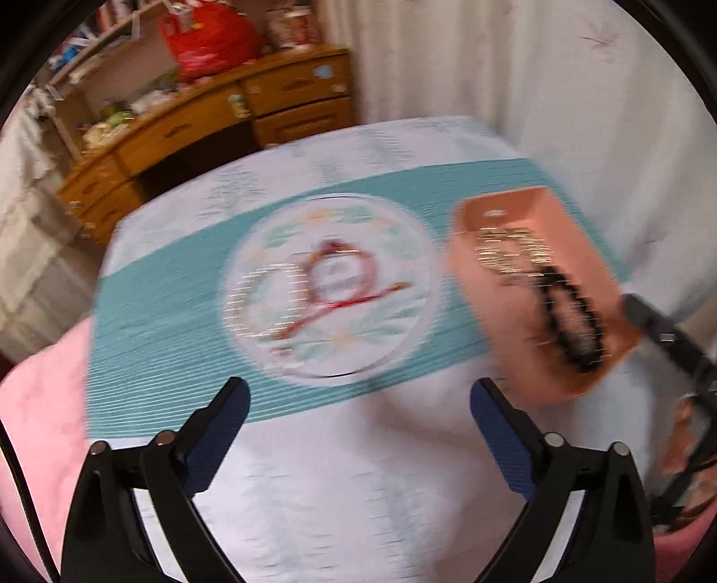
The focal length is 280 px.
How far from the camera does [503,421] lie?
0.254ft

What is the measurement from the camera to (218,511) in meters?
0.147

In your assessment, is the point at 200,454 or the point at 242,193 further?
the point at 242,193

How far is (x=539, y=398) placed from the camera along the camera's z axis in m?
0.156

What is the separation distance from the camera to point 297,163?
0.332 m

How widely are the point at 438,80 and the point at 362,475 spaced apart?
684mm

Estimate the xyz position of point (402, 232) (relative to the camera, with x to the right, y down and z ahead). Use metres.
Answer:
(0.044, -0.069, 0.256)

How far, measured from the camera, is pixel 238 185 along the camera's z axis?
323 millimetres

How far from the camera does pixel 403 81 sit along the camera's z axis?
468 millimetres

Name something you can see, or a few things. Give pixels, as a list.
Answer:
- tray (516, 314)
- pearl bracelet (256, 296)
- red cord bracelet (345, 287)

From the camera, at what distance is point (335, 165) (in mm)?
321

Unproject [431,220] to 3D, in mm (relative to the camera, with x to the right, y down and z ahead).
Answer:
(75, -84, 262)

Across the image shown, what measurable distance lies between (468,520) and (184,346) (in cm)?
27.3

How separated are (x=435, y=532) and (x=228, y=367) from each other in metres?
0.202

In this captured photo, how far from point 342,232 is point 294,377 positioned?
0.144 m

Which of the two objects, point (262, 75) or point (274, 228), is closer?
point (274, 228)

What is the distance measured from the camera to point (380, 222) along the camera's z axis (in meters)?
0.265

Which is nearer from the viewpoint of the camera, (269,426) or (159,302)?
(269,426)
